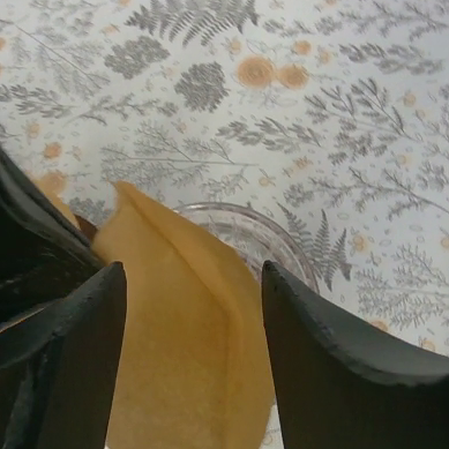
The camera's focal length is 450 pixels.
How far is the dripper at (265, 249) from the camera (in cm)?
43.1
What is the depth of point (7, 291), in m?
0.15
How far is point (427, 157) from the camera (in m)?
0.44
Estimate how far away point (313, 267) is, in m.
0.42
